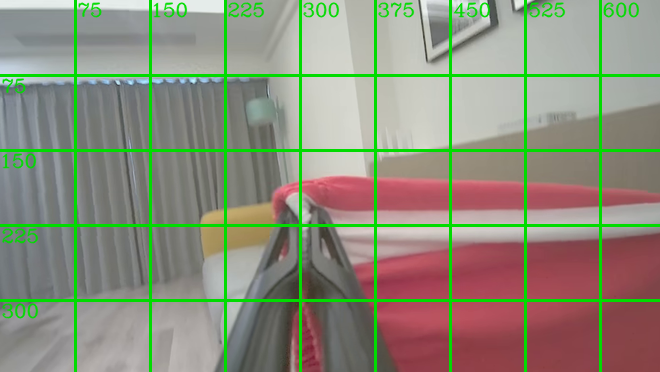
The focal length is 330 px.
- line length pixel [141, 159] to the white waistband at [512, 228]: 3.73 m
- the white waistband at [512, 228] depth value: 0.14 m
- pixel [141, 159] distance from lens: 3.26 m
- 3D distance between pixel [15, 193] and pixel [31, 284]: 0.88 m
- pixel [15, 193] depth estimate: 2.81 m
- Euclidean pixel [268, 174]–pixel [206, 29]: 1.62 m
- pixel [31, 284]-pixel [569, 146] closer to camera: pixel [569, 146]
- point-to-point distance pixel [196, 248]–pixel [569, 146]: 3.33 m
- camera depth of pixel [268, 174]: 3.80 m
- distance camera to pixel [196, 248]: 3.42 m
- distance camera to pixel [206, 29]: 3.09 m
